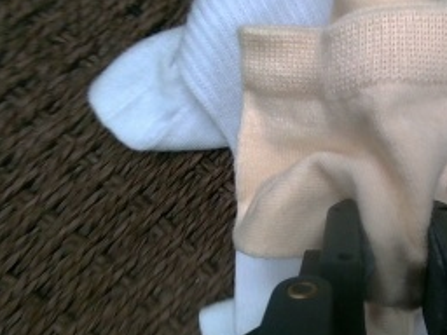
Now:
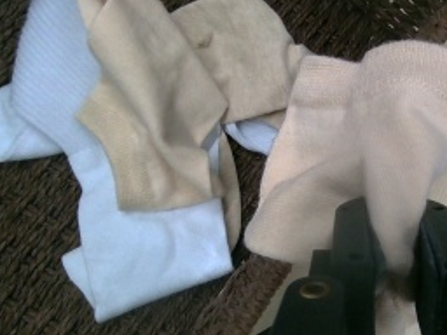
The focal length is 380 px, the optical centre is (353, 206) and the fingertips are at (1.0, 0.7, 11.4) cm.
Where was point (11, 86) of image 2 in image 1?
[182, 34]
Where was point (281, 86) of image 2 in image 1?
out of view
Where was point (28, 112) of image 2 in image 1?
[199, 81]
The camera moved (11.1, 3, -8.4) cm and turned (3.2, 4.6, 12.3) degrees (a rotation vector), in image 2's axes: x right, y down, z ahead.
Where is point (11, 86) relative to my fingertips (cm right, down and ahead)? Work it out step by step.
Match in image 1: (182, 34)
Lens distortion: small
Without the rotation = (182, 34) rotated by (-3.2, -4.6, -12.3) degrees = (116, 96)
Parallax in x = 116 - 11 = 105 px
Pixels from centre = 116 - 353 = -237 px
Depth = (focal length × move right - pixels from centre × move ahead) / parallax = (380 × 11.1 - (-237) × (-8.4)) / 105 = (4218 - 1990.8) / 105 = 2227.2 / 105 = 21.2 cm
Right of the camera ≈ -19.2 cm
Down from the camera ≈ -6.8 cm
Offset = (right, down, depth) - fingertips = (-19.2, -6.8, 21.2) - (1.0, 0.7, 11.4) = (-20.2, -7.5, 9.8) cm
Between the fingers? no
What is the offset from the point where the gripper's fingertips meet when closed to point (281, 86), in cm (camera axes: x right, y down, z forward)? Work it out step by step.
Match in image 1: out of view, so can't triangulate
Depth by eye ≈ 24.0 cm
Right of the camera = (x - centre x) × depth / focal length = (281 - 353) × 24.0 / 380 = -4.5 cm
Down from the camera = (y - centre y) × depth / focal length = (86 - 206) × 24.0 / 380 = -7.6 cm
Offset = (right, down, depth) - fingertips = (-4.5, -7.6, 24.0) - (1.0, 0.7, 11.4) = (-5.5, -8.3, 12.6) cm
Between the fingers? no
